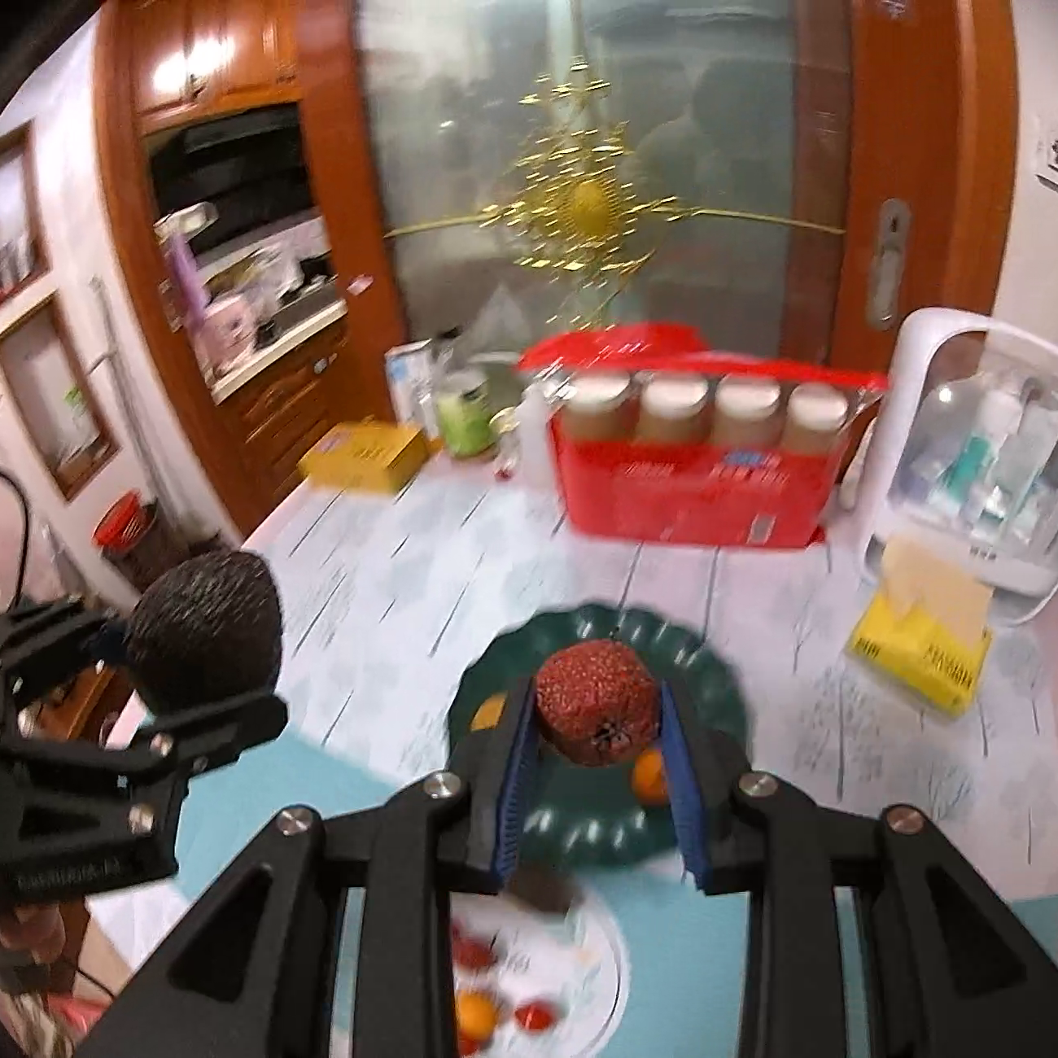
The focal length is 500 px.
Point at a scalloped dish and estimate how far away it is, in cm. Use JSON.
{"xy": [710, 676], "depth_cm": 40.7}
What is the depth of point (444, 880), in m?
0.064
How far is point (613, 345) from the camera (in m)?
0.411
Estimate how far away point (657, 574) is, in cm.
51.9
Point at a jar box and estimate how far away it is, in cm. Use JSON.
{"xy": [694, 489], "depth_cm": 47.0}
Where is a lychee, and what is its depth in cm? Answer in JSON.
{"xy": [596, 702], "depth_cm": 10.6}
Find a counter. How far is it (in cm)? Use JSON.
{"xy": [369, 603], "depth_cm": 50.7}
